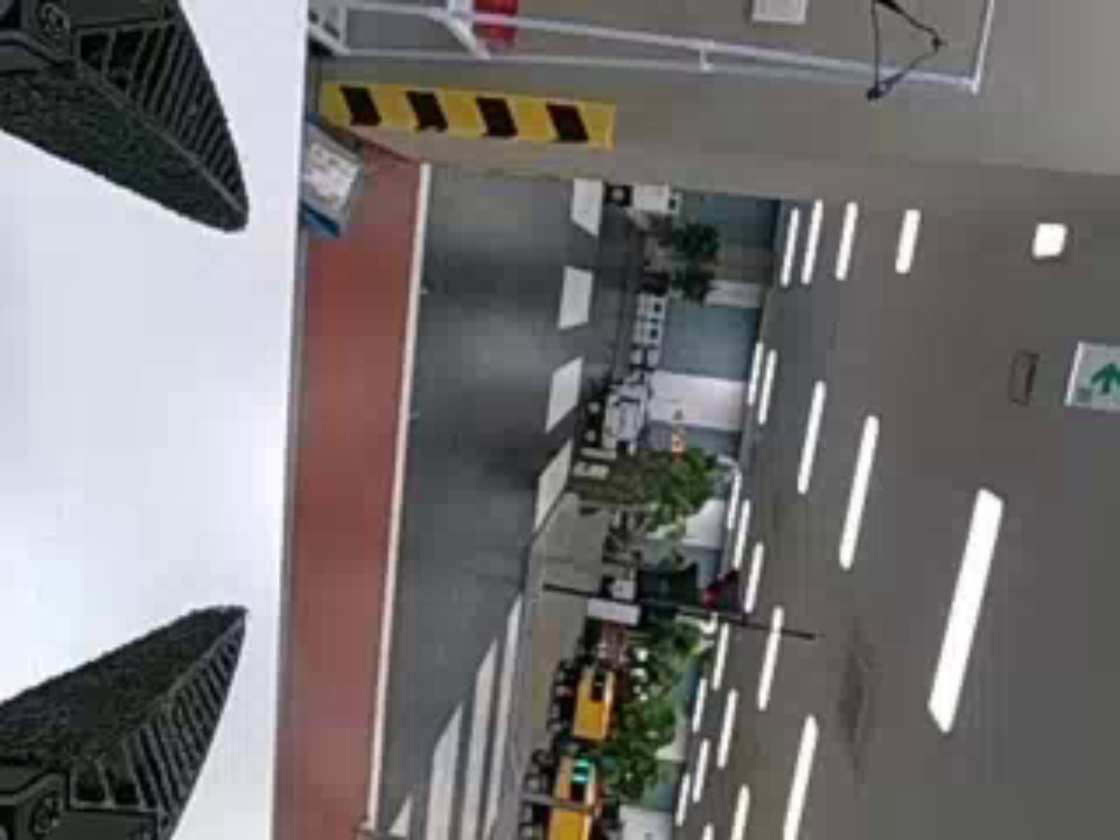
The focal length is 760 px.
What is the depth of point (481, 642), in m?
5.196
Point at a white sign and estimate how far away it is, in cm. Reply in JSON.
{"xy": [1111, 365], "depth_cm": 258.5}
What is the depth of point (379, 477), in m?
3.018
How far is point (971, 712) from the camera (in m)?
3.604
